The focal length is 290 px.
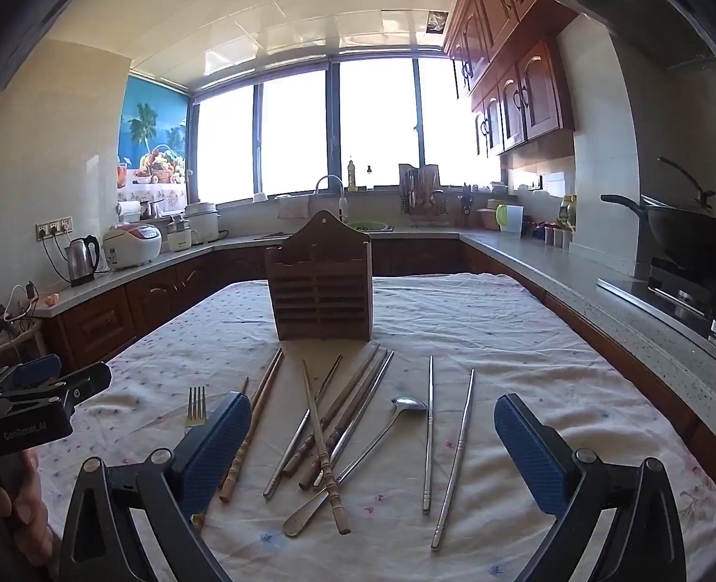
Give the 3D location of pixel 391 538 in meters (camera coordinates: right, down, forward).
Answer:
(0.018, 0.151, 0.129)

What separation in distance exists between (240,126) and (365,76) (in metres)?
1.128

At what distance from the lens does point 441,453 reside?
0.650 ft

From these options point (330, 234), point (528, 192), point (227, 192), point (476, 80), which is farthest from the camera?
point (227, 192)

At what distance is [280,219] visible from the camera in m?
2.066

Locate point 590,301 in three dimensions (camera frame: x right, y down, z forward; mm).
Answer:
(374, 10, 360)

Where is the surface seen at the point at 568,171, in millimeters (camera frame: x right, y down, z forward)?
(1026, -620, 1072)

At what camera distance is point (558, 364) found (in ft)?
0.972

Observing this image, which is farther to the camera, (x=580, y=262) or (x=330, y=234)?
(x=580, y=262)

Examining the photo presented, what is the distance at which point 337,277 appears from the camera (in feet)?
1.292

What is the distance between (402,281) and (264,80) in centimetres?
235.7

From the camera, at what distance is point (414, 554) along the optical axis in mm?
115

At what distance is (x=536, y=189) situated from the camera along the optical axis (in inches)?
58.15

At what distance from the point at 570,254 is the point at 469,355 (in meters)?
0.789

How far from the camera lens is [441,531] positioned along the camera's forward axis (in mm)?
127

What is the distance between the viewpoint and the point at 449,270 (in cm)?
146.7

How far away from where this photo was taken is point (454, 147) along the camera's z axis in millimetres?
1939

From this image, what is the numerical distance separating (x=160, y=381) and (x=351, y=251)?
1.095ft

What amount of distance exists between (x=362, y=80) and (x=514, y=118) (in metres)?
1.375

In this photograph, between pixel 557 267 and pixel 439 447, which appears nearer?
pixel 439 447

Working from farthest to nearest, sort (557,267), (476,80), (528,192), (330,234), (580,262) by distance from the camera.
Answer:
(528,192), (476,80), (580,262), (557,267), (330,234)

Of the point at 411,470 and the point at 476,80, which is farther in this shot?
the point at 476,80

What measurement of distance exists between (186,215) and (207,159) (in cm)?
75.6
